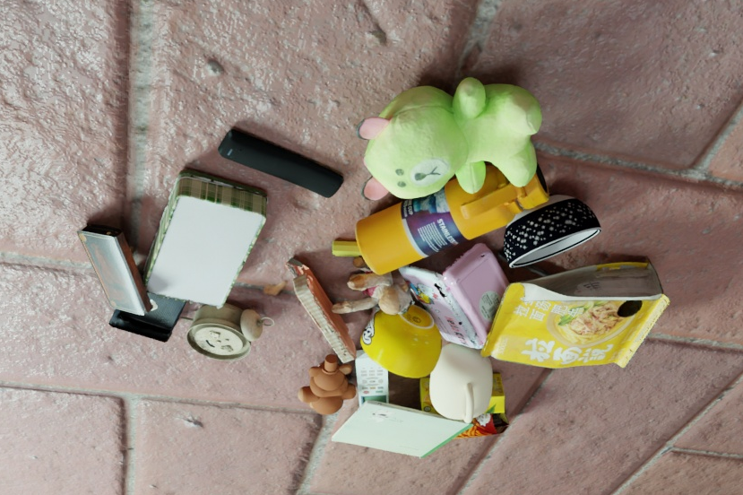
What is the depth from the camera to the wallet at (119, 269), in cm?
106.0
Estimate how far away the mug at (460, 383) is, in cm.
126.0
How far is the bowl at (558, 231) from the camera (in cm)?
102.1
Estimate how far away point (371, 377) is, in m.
1.31
